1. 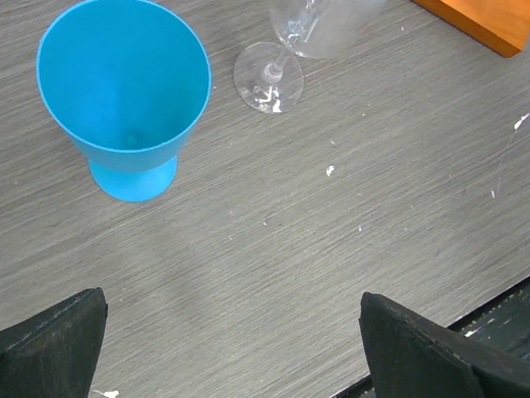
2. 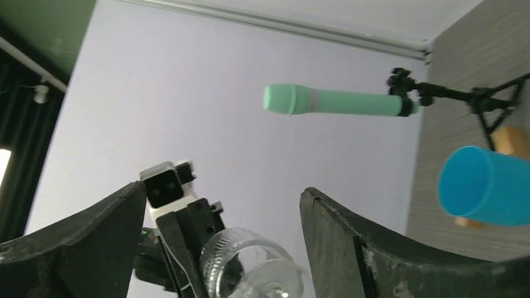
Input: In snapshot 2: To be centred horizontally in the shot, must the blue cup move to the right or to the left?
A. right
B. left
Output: B. left
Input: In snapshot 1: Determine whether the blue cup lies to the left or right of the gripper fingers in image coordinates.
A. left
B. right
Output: A. left
